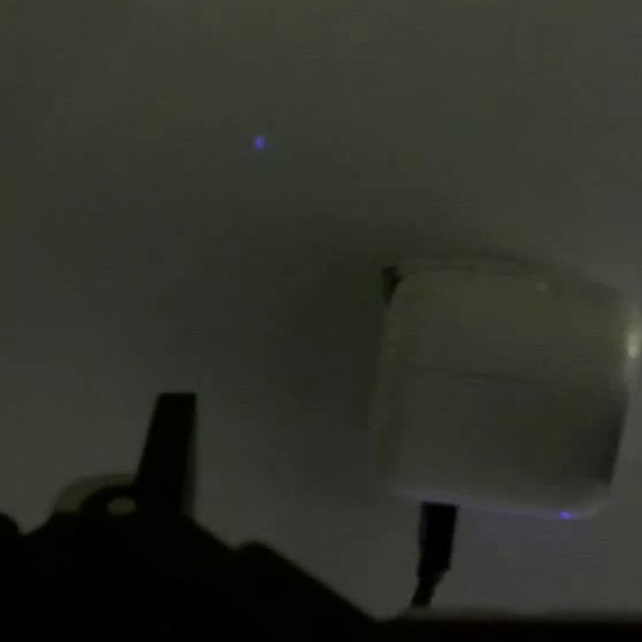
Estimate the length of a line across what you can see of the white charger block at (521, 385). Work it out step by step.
Physical size ≈ 4.8 cm
Opposite edges: (375, 372), (629, 396)
Apparent size = √((629 - 375)² + (396 - 372)²) = 255 px
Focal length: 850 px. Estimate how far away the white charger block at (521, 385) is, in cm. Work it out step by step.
Depth = focal length × physical size / apparent size = 850 × 4.8 / 255 = 16.0 cm
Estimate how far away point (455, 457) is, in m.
0.16
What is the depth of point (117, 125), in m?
0.18
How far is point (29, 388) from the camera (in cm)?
19.8
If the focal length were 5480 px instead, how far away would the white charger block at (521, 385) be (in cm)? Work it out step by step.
Depth = focal length × physical size / apparent size = 5480 × 4.8 / 255 = 103.2 cm
